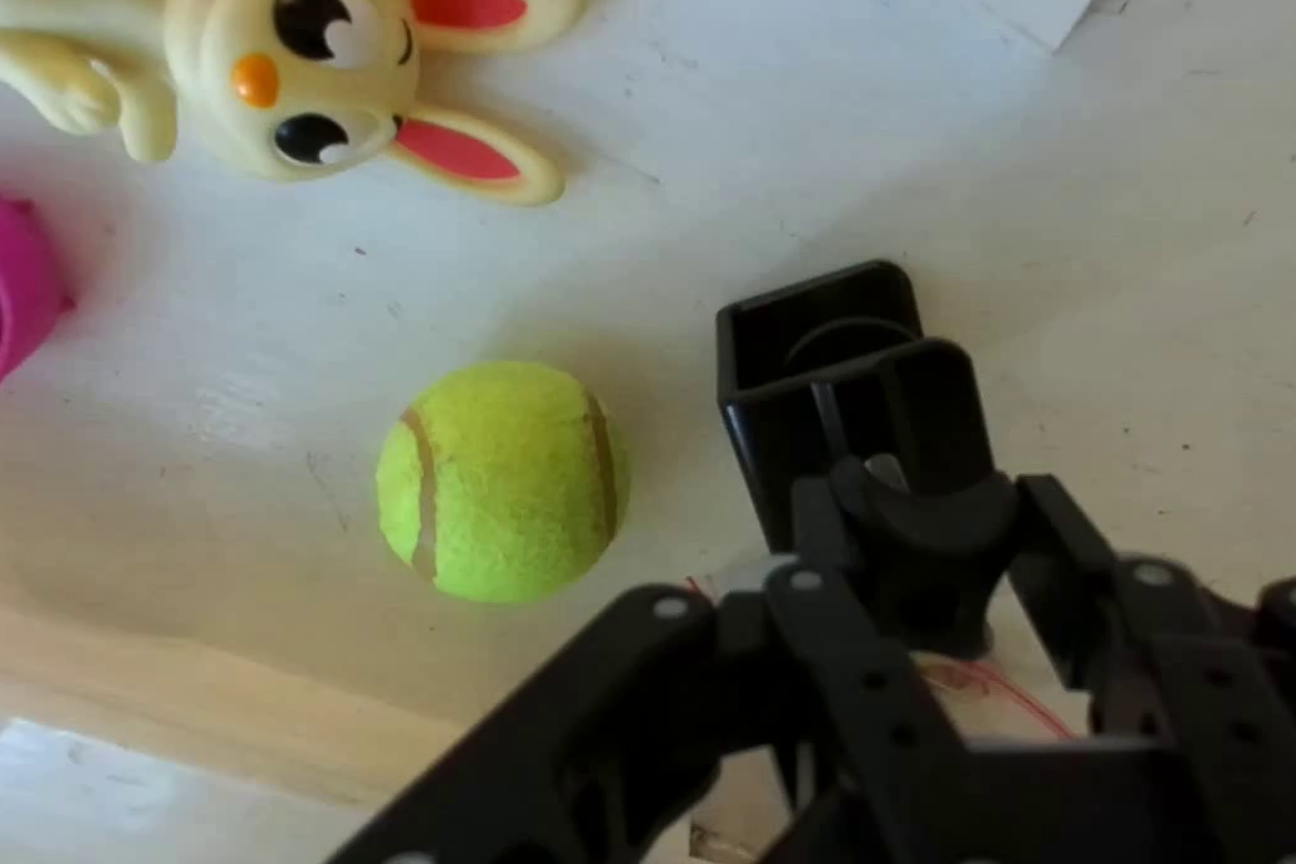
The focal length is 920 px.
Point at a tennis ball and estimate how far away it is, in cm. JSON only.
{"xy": [500, 481], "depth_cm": 21.0}
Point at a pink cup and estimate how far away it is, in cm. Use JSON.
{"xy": [34, 291], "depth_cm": 22.3}
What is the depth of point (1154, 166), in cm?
24.6
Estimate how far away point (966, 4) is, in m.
0.23
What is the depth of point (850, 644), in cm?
10.6
